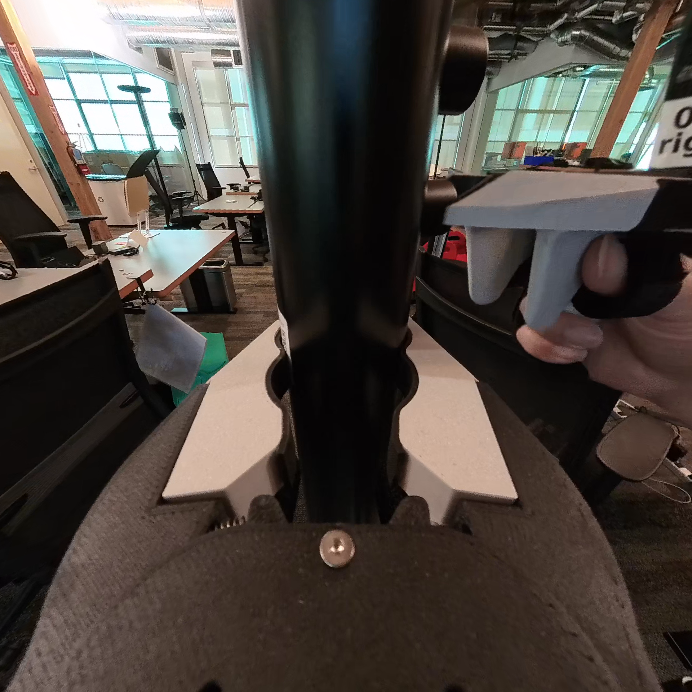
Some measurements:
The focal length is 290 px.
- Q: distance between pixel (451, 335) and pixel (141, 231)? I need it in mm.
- 2379 millimetres
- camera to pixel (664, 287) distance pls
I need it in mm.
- 112 millimetres
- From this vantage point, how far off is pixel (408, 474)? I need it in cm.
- 7.0 centimetres
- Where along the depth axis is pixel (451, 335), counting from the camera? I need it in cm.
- 71.1 centimetres
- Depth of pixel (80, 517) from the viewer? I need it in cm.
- 73.9 centimetres
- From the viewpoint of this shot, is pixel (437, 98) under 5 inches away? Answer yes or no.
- yes
